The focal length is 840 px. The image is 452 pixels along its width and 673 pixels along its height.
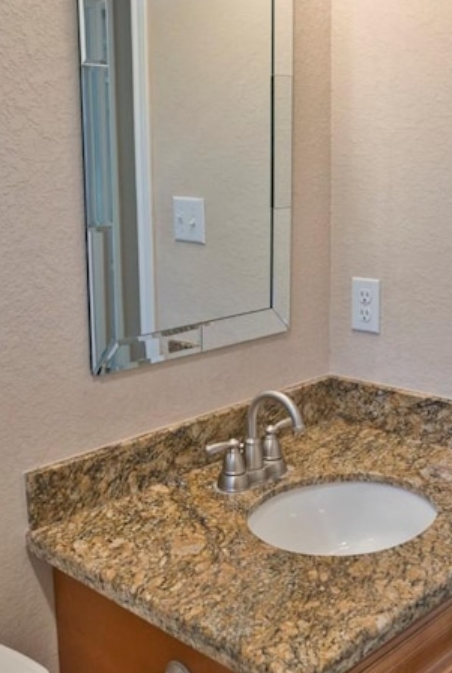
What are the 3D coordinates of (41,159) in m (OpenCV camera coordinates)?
(-0.29, -0.28, 1.30)

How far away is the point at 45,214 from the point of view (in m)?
1.32

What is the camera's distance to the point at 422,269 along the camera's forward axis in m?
1.74

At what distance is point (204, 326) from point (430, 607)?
66 centimetres

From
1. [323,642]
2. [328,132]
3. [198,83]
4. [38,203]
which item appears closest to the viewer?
[323,642]

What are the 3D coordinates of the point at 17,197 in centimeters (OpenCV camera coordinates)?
(-32, -21, 127)

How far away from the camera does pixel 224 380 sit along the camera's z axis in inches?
66.1

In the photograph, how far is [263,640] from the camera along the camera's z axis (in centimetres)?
107

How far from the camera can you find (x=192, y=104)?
1.53 meters

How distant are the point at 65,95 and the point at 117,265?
292 mm

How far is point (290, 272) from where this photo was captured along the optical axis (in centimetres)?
180

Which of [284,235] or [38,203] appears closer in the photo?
[38,203]

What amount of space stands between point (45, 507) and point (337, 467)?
0.58 meters

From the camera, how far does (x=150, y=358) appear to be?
151 cm

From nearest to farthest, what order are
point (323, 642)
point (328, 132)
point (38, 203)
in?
point (323, 642) < point (38, 203) < point (328, 132)

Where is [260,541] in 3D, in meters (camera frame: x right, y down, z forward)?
(0.05, 0.33, 1.36)

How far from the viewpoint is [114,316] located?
4.73 feet

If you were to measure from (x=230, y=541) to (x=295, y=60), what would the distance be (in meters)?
0.98

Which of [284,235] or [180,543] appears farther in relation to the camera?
[284,235]

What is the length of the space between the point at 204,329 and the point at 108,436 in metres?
0.29

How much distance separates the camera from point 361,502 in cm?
162

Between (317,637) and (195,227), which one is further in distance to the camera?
(195,227)

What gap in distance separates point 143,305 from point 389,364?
2.02ft
